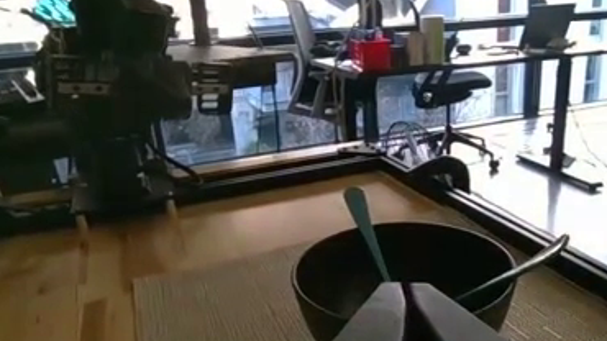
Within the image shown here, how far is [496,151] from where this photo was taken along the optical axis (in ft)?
12.043

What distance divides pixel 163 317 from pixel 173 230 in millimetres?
200

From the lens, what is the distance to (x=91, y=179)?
72.1 cm

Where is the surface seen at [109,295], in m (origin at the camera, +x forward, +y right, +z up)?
(0.503, -0.177, -0.116)

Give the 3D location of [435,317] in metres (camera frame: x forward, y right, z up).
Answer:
(0.084, 0.022, -0.024)

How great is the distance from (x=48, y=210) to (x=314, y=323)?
0.488m

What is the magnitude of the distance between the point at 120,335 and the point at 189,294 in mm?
73

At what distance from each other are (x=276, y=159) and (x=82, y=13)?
34.4 centimetres

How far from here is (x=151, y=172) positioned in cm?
75.7

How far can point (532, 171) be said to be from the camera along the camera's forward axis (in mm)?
3320

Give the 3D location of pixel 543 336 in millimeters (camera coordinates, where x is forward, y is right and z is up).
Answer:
(374, 180, -124)

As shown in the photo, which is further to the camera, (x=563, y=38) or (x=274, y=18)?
(x=274, y=18)

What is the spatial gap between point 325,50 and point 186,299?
2.791 metres

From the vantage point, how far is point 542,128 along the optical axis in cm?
417.2

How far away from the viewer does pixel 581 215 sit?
2.612 meters

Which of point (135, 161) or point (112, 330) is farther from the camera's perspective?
point (135, 161)

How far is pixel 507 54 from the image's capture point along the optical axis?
2.772 m

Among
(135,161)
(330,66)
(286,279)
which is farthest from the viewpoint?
(330,66)

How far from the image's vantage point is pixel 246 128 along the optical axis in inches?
131.00

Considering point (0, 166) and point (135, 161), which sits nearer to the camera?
point (135, 161)

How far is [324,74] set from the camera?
2.940 m

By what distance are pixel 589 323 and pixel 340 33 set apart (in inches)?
125.84

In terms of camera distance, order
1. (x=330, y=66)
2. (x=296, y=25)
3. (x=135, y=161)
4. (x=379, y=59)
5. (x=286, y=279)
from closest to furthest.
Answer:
(x=286, y=279) < (x=135, y=161) < (x=379, y=59) < (x=330, y=66) < (x=296, y=25)
